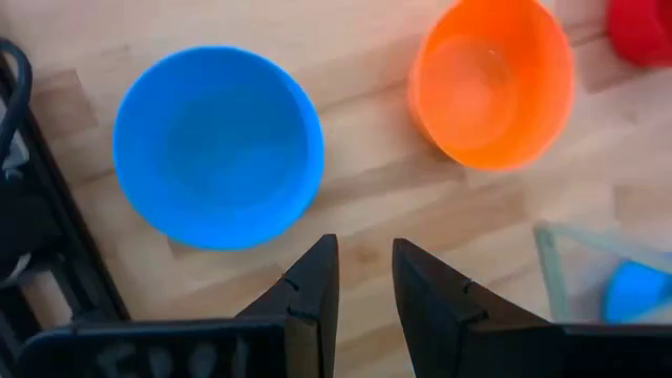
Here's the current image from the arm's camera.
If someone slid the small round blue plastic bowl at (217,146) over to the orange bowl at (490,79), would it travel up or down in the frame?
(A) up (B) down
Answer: A
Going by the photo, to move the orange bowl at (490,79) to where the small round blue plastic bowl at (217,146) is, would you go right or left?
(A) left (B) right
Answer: A
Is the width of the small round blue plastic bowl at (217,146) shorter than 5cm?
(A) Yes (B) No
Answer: B
